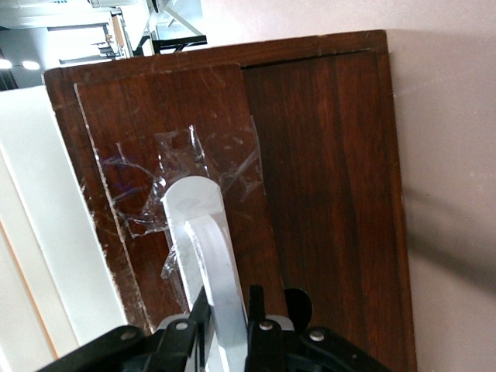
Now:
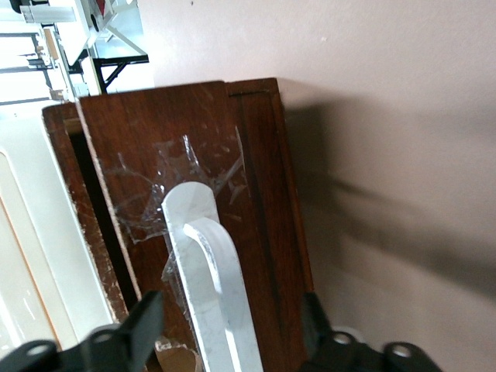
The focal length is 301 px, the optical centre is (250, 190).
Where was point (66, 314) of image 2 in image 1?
hidden
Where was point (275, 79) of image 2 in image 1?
[384, 32]
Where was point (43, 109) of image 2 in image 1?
[47, 74]
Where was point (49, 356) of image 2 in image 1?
on the gripper
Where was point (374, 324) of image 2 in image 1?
out of view
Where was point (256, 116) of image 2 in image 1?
[354, 88]
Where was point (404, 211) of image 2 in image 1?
out of view
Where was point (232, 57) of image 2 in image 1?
[313, 10]
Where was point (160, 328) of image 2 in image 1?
on the gripper
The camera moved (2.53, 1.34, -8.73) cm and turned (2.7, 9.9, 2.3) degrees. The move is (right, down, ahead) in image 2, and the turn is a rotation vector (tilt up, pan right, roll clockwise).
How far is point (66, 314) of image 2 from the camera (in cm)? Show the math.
In image 1: hidden, so can't triangulate
Depth by eye ≈ 24.4 cm
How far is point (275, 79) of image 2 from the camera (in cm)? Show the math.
In image 1: (384, 32)
Lens distortion: small
Without the rotation = (384, 32) rotated by (-2.7, -9.9, -2.3) degrees = (318, 54)
Shift in x = 318 - 275 = 43 px
Pixels from centre = 318 - 250 = 68 px
Depth = (focal length · move right - pixels from centre · move ahead) / shift = (301 · 2.53 - 68 · (-8.73)) / 43 = (761.53 - (-593.64)) / 43 = 1355.17 / 43 = 31.5 cm
